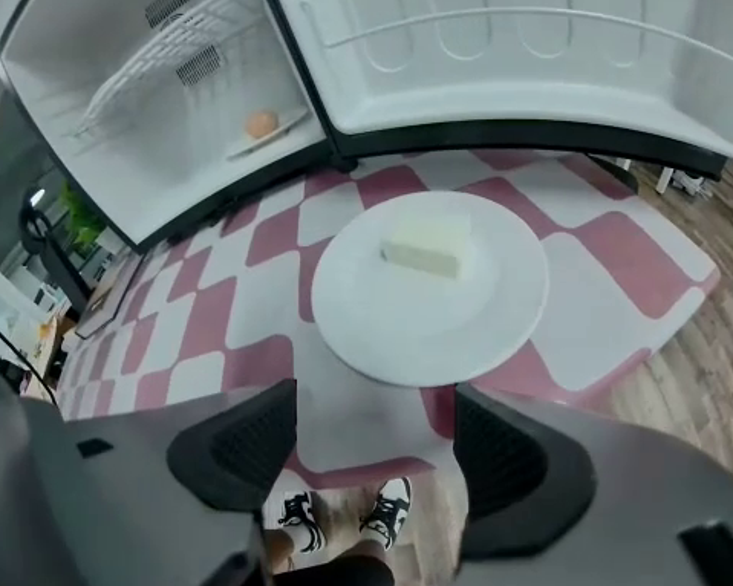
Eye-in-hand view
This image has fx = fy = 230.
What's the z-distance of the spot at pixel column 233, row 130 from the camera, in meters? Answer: 0.369 m
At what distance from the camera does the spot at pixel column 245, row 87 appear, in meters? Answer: 0.311 m
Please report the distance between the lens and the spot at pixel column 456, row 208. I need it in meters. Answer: 0.164 m
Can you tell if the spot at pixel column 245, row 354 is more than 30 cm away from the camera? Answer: No
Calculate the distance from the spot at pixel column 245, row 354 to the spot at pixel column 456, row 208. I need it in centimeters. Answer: 19.5 cm
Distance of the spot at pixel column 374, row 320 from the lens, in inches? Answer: 5.5 in
